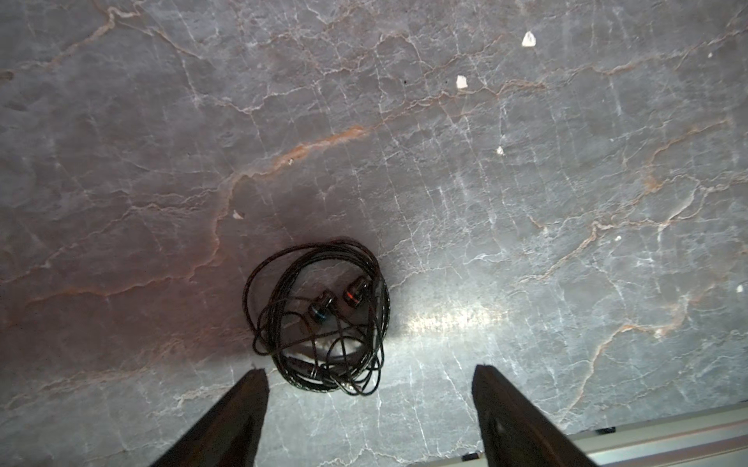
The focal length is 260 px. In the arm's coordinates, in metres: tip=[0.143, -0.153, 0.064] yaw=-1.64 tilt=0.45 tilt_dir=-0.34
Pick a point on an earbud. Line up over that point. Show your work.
Earbud: pixel (357, 289)
Going straight down, the gripper lands at: (359, 323)
Gap right in the picture ≈ -0.001 m
Gap up in the picture ≈ 0.019 m
Picture right, in the arm's axes = (cos(yaw), sin(yaw)) = (cos(-1.64), sin(-1.64)) = (-0.069, -0.998)
Picture up, in the arm's axes = (-sin(yaw), cos(yaw)) = (0.998, -0.069)
Move = gap right × picture right + gap up × picture up = -0.001 × (-0.069, -0.998) + 0.019 × (0.998, -0.069) = (0.019, 0.000) m
New position = tip + move = (0.143, -0.153) + (0.019, 0.000) = (0.162, -0.153) m
Length of the move = √(0.019² + 0.000²) = 0.019 m
Lined up before moving (within 0.02 m)? 0.019 < 0.02, so yes
